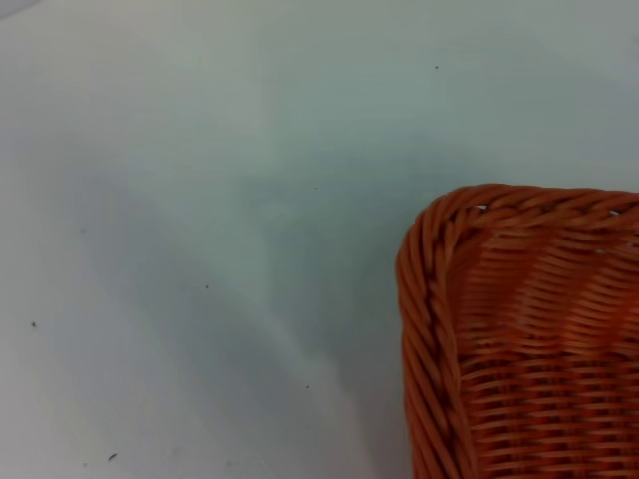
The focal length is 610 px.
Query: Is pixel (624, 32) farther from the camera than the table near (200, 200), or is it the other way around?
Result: pixel (624, 32)
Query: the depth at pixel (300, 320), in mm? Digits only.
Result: 267
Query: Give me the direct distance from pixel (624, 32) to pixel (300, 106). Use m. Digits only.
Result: 0.196
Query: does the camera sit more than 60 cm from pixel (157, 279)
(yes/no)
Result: no
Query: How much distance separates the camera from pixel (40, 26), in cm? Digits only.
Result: 31.1
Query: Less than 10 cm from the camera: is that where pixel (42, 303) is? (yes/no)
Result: no
